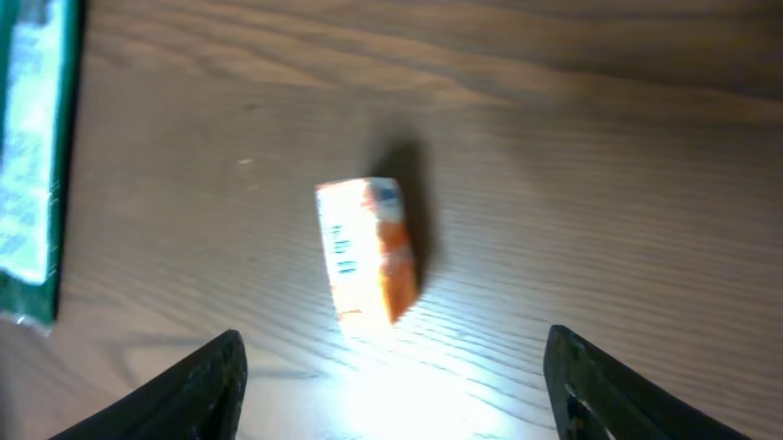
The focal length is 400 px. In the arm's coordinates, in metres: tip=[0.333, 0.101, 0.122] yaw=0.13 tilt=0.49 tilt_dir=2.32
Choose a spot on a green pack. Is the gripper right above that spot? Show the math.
Green pack: pixel (39, 22)
Where the gripper would land: (460, 273)
Error right in the picture ≈ -0.303 m
Error up in the picture ≈ 0.171 m
Picture right, in the arm's axes = (cos(yaw), sin(yaw)) = (cos(0.13), sin(0.13)) = (0.992, 0.130)
Picture up, in the arm's axes = (-sin(yaw), cos(yaw)) = (-0.130, 0.992)
Move = error right × picture right + error up × picture up = -0.303 × (0.992, 0.130) + 0.171 × (-0.130, 0.992) = (-0.323, 0.130) m
New position = tip + move = (0.333, 0.101) + (-0.323, 0.130) = (0.010, 0.231) m
Length of the move = √((-0.323)² + 0.130²) = 0.348 m
Lined up (within 0.02 m)? 0.348 ≥ 0.02, so no
